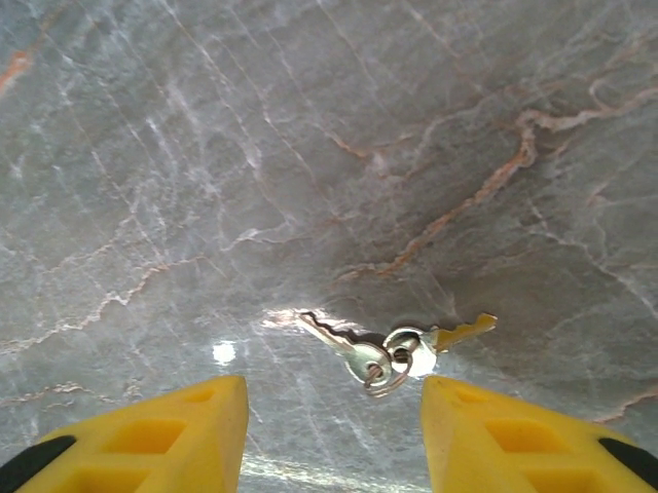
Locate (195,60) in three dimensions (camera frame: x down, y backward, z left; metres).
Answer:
(-0.050, -0.110, 0.038)

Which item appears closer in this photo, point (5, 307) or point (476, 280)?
point (476, 280)

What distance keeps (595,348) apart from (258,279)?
89 mm

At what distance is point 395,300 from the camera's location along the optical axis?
107 mm

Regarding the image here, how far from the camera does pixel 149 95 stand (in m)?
0.12

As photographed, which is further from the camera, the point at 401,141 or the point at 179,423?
the point at 401,141

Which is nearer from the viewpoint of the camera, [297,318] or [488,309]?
[488,309]

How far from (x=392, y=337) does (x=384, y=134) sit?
54 millimetres

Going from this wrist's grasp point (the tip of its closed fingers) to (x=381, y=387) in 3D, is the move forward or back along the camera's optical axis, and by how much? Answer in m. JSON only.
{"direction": "forward", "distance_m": 0.021}

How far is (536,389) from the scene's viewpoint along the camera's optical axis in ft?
0.33

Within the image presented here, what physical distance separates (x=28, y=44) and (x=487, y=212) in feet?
0.50

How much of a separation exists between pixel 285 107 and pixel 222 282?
0.187 feet

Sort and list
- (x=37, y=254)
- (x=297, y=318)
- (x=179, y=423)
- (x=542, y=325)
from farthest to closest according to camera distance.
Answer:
(x=37, y=254)
(x=297, y=318)
(x=542, y=325)
(x=179, y=423)

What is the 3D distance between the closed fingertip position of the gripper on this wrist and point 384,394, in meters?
0.03

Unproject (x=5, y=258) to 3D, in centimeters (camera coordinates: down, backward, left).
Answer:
(0.6, -16.2, 13.3)

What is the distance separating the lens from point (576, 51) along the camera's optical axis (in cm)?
8.0

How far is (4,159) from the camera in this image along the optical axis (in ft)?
0.48

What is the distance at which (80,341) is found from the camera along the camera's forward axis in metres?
0.16

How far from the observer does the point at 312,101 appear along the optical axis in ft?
0.33

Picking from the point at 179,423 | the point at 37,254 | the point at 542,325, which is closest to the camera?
the point at 179,423

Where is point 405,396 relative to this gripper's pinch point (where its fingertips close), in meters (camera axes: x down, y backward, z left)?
(0.008, -0.019, -0.020)

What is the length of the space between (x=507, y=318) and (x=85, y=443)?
89 millimetres

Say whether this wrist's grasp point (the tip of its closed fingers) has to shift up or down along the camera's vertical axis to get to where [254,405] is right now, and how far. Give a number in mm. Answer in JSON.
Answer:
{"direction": "down", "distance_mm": 19}

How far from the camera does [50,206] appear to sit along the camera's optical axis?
0.476 ft

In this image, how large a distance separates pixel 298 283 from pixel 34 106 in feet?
0.36

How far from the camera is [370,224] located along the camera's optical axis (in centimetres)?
10.4

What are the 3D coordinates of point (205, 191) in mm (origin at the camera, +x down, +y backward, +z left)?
(-15, -119, 38)
